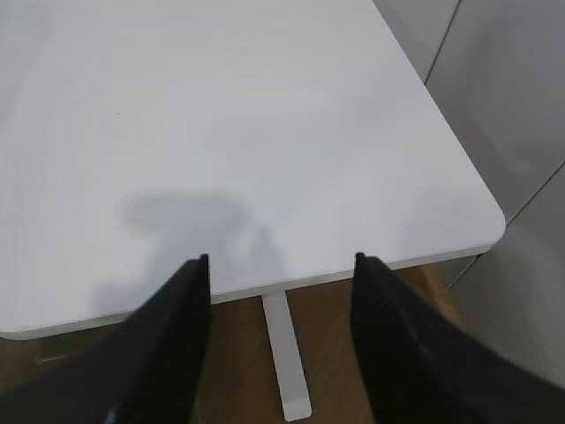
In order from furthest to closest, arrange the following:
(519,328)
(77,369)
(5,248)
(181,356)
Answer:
(519,328), (5,248), (181,356), (77,369)

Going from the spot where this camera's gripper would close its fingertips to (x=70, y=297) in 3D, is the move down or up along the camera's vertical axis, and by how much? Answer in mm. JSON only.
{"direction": "down", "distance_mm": 49}

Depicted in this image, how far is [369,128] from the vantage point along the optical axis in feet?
1.454

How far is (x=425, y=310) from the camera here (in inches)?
3.50

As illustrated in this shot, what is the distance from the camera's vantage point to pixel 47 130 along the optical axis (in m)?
0.405

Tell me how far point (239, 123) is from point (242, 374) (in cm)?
97.5

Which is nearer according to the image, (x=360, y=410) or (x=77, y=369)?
(x=77, y=369)

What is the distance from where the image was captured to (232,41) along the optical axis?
0.506 meters

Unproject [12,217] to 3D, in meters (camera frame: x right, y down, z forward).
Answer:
(-0.218, 0.018, 0.351)

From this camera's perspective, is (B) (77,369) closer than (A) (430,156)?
Yes

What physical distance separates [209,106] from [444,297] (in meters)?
1.142

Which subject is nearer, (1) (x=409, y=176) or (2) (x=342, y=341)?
(1) (x=409, y=176)

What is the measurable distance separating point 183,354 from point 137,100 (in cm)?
39.0

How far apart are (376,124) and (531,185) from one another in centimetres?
54.7

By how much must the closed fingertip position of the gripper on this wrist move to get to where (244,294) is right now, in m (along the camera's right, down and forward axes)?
(-0.030, 0.052, 0.219)

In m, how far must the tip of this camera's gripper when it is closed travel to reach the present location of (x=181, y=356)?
0.037

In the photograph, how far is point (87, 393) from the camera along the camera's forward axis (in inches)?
2.46

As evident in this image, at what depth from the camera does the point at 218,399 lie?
3.852 ft

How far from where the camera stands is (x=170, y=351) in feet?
0.273

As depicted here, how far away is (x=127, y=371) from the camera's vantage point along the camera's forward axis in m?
0.069

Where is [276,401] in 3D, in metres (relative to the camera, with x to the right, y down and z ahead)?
(-0.021, 0.560, 1.188)

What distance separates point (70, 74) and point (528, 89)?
0.751m

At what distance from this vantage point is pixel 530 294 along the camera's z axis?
0.935 metres

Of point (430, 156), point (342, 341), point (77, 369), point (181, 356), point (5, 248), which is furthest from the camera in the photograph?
point (342, 341)

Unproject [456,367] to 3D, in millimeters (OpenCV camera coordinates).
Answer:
(27, 27, 69)

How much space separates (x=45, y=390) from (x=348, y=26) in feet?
1.796

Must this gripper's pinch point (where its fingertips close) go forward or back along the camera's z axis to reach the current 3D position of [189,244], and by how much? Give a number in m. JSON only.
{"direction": "forward", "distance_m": 0.230}
